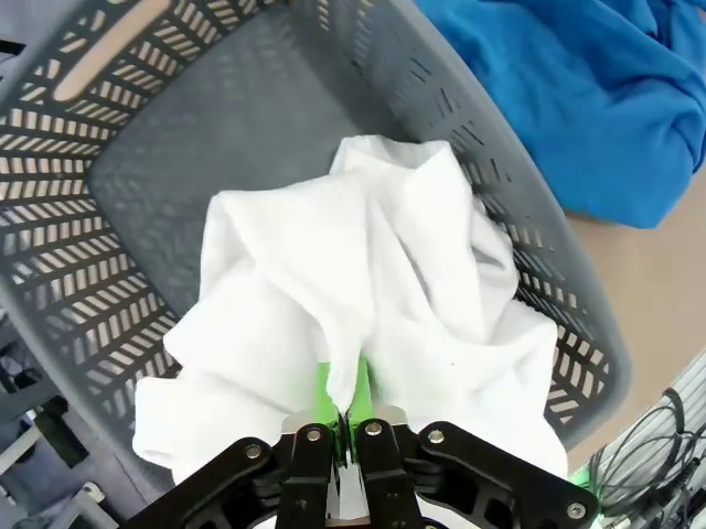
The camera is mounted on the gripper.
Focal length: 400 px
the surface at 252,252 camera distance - 0.146 m.
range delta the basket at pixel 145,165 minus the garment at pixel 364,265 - 0.105 m.
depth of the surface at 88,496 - 1.298 m.
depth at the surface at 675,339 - 0.282 m.
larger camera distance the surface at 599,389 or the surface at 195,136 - The surface at 195,136.
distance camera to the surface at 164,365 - 0.222 m.
